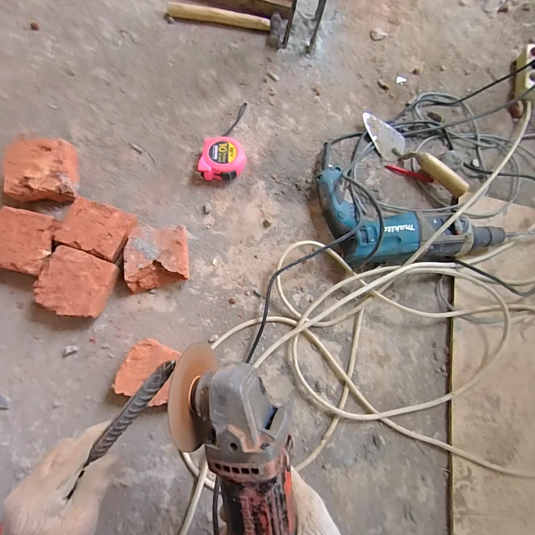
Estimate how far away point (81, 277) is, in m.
0.534
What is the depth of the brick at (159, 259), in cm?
59.6
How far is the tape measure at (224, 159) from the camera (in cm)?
66.6
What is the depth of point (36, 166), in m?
0.572
